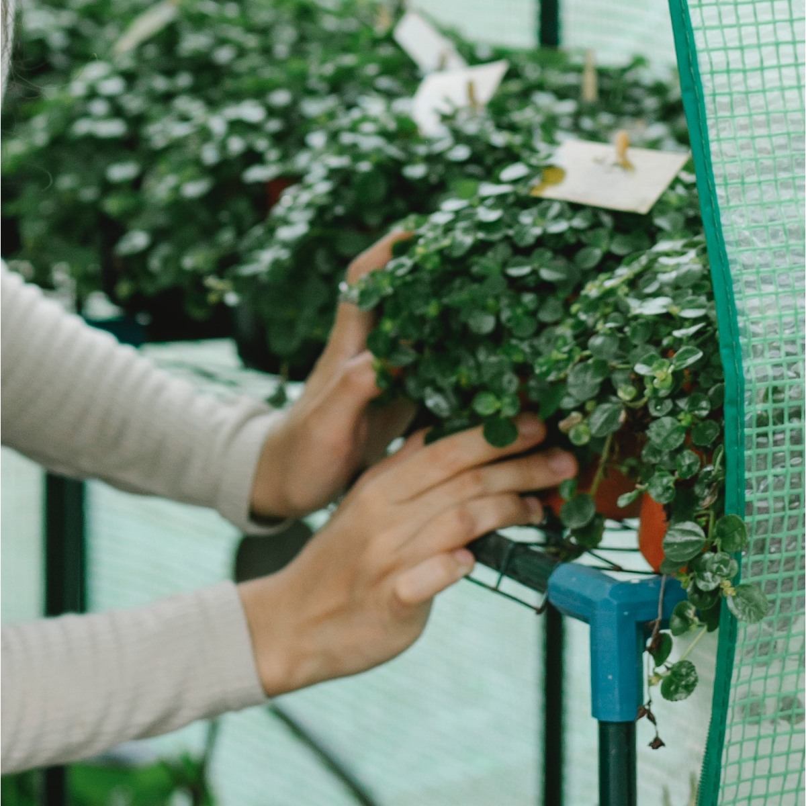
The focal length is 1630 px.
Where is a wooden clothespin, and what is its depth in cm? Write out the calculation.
Pixel: (590, 78)
Edge pixels: (589, 48), (590, 102)
Span in pixels = sqrt((590 - 589)^2 + (102 - 48)^2) = 54 px
Physical span: about 3.9 cm
Depth = focal length * physical span / span in pixels = 1630 * 3.9 / 54 = 117.7 cm
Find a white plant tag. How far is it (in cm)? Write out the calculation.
Pixel: (609, 176)
Edge pixels: (532, 189), (678, 172)
Span in pixels = sqrt((678 - 532)^2 + (189 - 172)^2) = 147 px
Physical span: about 7.9 cm
Depth = focal length * physical span / span in pixels = 1630 * 7.9 / 147 = 87.6 cm
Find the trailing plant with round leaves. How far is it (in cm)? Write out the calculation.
Pixel: (579, 365)
Edge pixels: (446, 200), (765, 611)
Span in pixels = sqrt((765 - 446)^2 + (611 - 200)^2) = 520 px
Physical span: about 25.8 cm
Depth = focal length * physical span / span in pixels = 1630 * 25.8 / 520 = 80.9 cm
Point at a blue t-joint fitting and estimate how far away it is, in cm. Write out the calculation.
Pixel: (612, 630)
Edge pixels: (600, 571), (629, 721)
Span in pixels = sqrt((629 - 600)^2 + (721 - 571)^2) = 153 px
Physical span: about 6.8 cm
Depth = focal length * physical span / span in pixels = 1630 * 6.8 / 153 = 72.4 cm
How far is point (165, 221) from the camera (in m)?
1.209
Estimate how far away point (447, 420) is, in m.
0.880
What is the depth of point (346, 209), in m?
1.025
